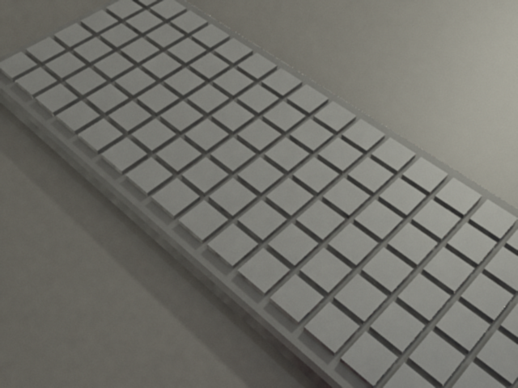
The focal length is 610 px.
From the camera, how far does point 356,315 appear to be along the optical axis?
0.827ft

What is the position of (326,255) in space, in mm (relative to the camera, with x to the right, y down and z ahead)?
(30, 27, 270)

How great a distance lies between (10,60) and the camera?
1.131 ft

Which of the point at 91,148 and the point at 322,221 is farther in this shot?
the point at 91,148

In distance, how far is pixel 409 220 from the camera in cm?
28.6

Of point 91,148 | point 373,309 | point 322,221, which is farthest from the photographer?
point 91,148

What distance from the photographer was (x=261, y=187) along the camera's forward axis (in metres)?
0.292

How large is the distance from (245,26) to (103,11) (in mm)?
89

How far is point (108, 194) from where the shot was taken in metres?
0.300

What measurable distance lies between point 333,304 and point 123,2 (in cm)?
23.7

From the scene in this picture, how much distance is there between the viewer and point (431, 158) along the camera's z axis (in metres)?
0.311

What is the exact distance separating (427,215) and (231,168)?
9.5 centimetres

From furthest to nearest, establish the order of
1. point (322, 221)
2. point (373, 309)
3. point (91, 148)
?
point (91, 148) > point (322, 221) > point (373, 309)

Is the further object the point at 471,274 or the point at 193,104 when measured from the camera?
the point at 193,104

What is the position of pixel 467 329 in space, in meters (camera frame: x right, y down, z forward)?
(0.085, 0.055, 0.249)

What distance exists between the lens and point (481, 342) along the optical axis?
0.249 meters

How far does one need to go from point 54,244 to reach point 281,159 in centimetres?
11.6

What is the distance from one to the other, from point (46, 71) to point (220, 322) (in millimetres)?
179

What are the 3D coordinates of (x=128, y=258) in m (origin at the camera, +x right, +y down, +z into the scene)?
(-0.061, 0.030, 0.286)

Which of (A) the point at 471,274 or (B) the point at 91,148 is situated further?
(B) the point at 91,148

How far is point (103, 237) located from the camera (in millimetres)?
293

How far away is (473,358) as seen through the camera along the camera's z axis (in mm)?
245

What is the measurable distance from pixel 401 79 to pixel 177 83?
13.4 centimetres
